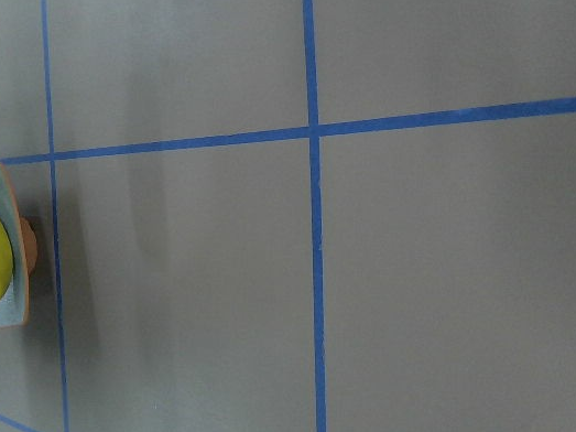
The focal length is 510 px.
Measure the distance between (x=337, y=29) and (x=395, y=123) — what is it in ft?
0.320

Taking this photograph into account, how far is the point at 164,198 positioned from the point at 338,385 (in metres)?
0.266

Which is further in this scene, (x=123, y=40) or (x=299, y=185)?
(x=123, y=40)

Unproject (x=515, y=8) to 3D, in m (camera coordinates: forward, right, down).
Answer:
(0.355, 0.158, -0.144)

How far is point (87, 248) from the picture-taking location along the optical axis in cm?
63.7

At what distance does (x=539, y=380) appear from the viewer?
36.8cm

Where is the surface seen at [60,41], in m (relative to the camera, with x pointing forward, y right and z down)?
(0.635, -0.293, -0.224)

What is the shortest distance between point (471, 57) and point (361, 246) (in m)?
0.169

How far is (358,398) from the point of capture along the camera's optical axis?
1.463 feet

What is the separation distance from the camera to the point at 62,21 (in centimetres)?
62.9

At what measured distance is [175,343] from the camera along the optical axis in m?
0.564

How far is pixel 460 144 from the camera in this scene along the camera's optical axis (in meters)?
0.383

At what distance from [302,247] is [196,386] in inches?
8.28

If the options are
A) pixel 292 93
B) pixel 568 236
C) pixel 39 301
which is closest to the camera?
pixel 568 236

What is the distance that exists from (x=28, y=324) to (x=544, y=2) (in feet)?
2.409

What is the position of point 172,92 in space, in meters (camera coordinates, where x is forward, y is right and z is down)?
(0.536, -0.124, -0.133)

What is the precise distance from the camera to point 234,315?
20.27 inches

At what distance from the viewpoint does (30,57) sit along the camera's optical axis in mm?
673

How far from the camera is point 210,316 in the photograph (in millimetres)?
532

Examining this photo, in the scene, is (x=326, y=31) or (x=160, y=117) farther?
(x=160, y=117)

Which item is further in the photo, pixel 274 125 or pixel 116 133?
pixel 116 133

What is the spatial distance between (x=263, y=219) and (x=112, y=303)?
0.256 meters

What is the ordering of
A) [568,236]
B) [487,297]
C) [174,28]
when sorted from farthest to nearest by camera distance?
1. [174,28]
2. [487,297]
3. [568,236]
